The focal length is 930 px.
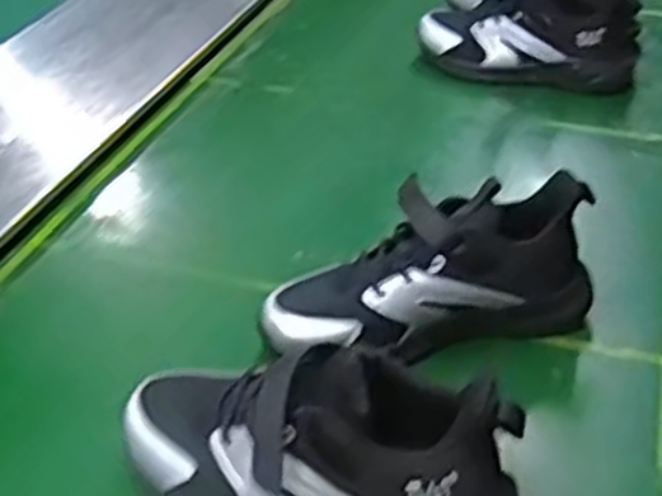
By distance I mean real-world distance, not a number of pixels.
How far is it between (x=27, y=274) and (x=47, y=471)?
0.204m

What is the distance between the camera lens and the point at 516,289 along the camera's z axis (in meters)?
0.685

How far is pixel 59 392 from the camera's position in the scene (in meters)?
0.713

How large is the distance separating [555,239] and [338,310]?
0.172 metres

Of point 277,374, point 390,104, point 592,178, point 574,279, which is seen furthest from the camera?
point 390,104

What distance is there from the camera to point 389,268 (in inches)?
26.14

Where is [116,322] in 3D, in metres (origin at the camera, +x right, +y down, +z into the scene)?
(-0.171, 0.059, 0.760)

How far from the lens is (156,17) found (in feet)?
3.780

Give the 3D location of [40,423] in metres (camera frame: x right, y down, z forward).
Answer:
(-0.209, 0.125, 0.693)

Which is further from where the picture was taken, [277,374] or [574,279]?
[574,279]

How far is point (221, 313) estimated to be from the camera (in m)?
0.757

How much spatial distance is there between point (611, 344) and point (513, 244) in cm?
11.8

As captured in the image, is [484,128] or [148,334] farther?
[484,128]

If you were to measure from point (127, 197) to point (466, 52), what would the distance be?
43.5 cm

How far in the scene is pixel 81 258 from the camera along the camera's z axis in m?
0.811

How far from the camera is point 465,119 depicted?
3.326 feet

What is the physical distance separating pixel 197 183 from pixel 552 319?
35.9 cm

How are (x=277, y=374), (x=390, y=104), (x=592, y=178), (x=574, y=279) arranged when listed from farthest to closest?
1. (x=390, y=104)
2. (x=592, y=178)
3. (x=574, y=279)
4. (x=277, y=374)

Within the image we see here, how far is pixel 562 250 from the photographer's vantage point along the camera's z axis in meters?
0.697

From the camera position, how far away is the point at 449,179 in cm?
90.5

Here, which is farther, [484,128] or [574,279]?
[484,128]

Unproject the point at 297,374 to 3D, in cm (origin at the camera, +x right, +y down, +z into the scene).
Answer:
(-1.9, 7.4, 55.3)

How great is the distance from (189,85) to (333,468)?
0.640m
